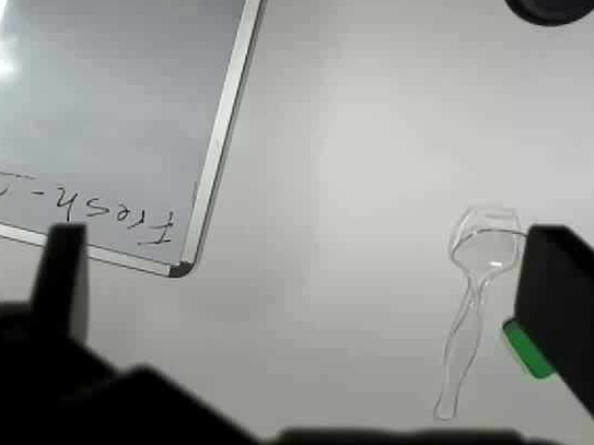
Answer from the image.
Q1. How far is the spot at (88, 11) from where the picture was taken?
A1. 61.7 cm

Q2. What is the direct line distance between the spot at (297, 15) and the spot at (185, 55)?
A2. 9.3 cm

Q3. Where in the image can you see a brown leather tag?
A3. I'd need a view that shows the brown leather tag, and this one doesn't.

